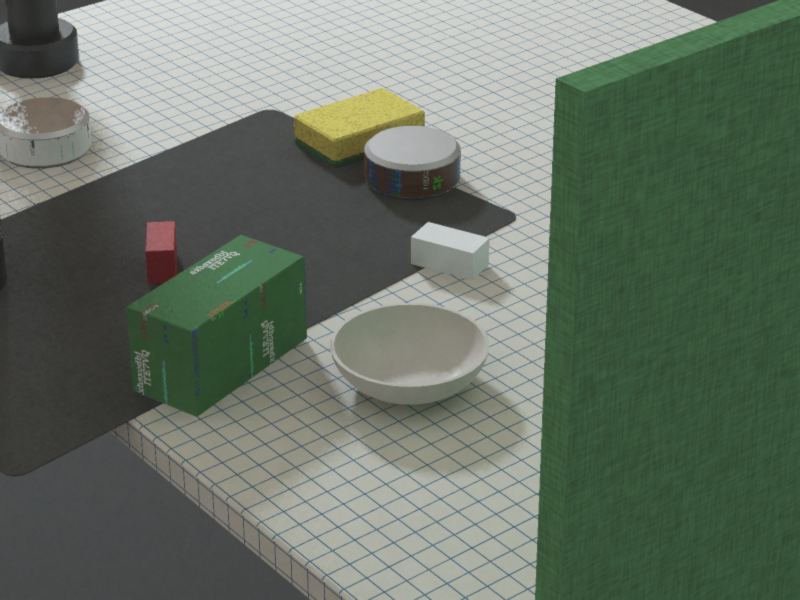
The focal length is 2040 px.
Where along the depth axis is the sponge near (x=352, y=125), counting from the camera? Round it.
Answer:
approx. 1.8 meters
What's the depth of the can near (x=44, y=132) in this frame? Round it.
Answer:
approx. 1.8 meters
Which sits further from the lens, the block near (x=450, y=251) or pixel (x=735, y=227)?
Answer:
the block near (x=450, y=251)
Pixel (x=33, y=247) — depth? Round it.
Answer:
approx. 1.7 meters
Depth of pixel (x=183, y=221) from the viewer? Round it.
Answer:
approx. 1.7 meters
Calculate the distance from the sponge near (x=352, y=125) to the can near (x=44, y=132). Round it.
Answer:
approx. 0.3 meters
